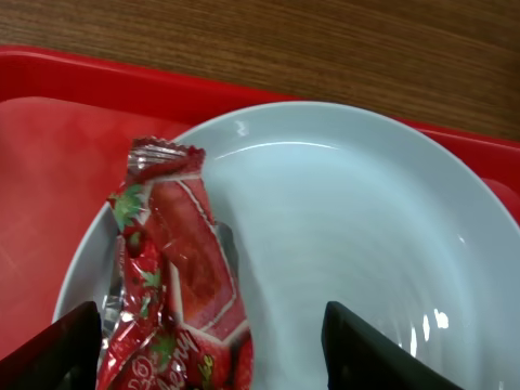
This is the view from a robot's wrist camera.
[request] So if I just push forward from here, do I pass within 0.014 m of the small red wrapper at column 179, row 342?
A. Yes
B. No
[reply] B
